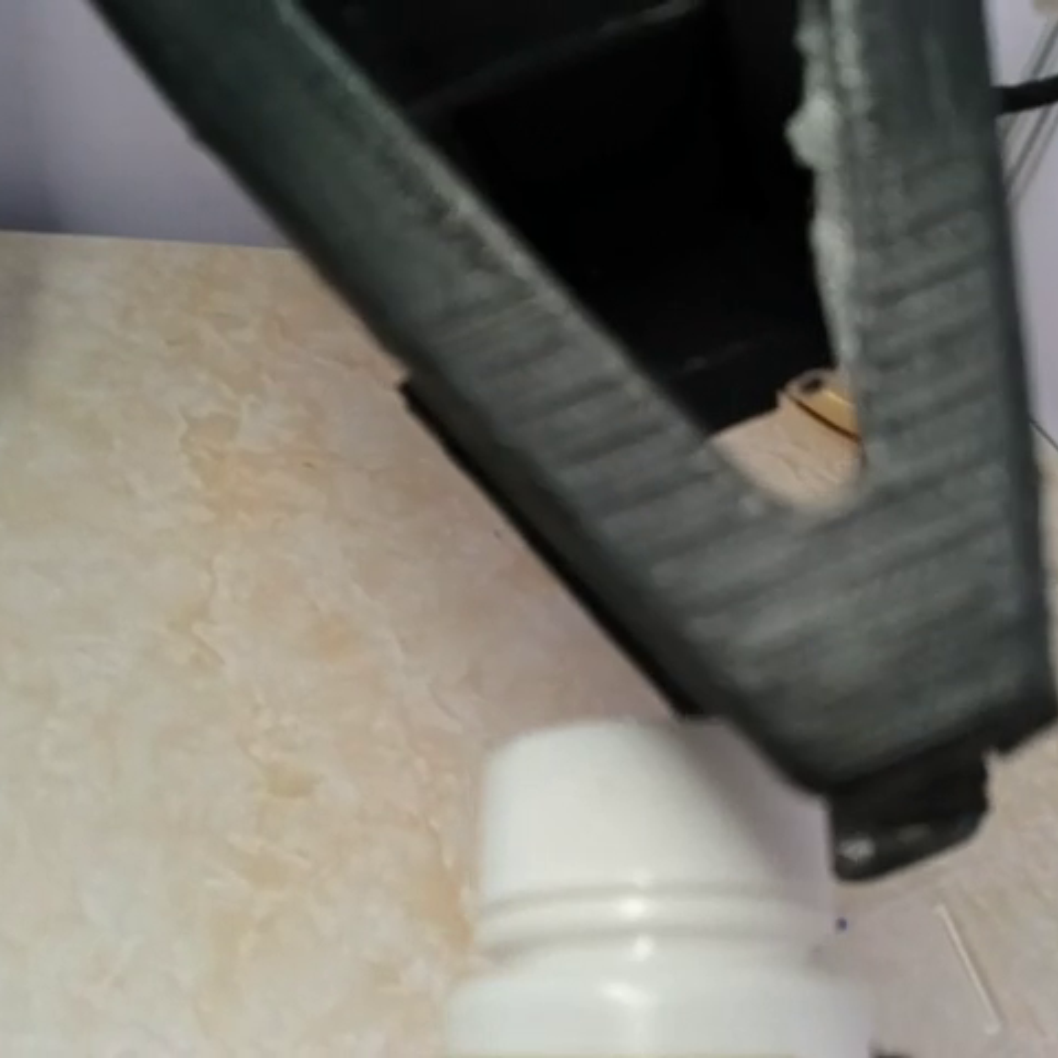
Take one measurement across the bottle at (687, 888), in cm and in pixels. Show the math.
Actual size ≈ 2.6 cm
Edge pixels: (481, 888), (832, 888)
Size in pixels = 832 - 481 = 351 px
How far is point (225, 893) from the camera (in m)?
0.330
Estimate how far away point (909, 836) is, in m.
0.101
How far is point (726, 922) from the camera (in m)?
0.073
